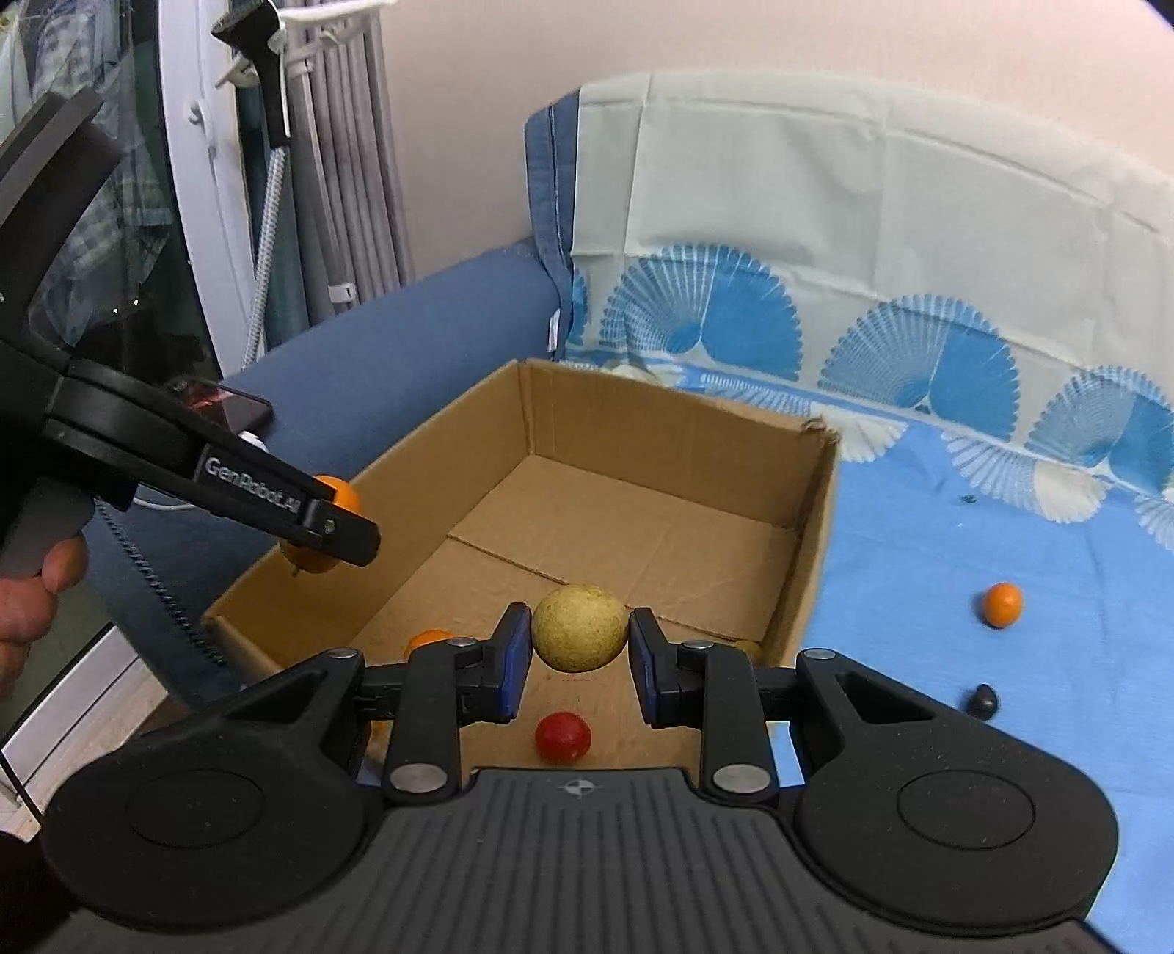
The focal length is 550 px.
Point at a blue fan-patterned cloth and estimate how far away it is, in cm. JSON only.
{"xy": [1000, 452], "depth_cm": 50.6}
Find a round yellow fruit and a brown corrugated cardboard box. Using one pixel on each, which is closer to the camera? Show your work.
Round yellow fruit: at (580, 624), depth ≈ 13.1 cm
Brown corrugated cardboard box: at (695, 508), depth ≈ 46.4 cm
Depths: 13.1 < 46.4
Closer: round yellow fruit
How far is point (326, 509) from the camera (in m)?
0.135
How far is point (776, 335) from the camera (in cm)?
62.6
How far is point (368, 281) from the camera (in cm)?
95.6
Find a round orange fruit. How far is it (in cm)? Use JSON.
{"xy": [1004, 597], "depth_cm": 34.5}
